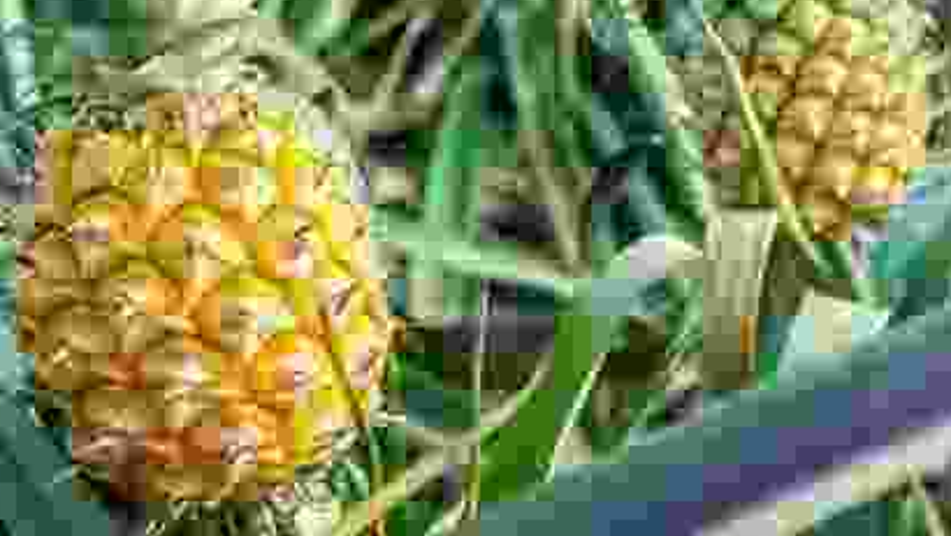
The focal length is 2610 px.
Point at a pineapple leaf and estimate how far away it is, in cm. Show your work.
Location: (578, 365)
Edges: (488, 500), (662, 237)
Apparent size = √((662 - 488)² + (500 - 237)²) = 315 px
Physical size ≈ 11.5 cm
Depth = focal length · physical size / apparent size = 2610 · 11.5 / 315 = 95.3 cm
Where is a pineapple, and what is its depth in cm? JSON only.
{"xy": [184, 196], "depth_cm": 94.9}
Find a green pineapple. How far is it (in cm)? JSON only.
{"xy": [808, 8], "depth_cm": 119.7}
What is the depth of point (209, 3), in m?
0.976
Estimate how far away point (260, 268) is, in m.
0.949
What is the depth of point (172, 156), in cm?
95.2
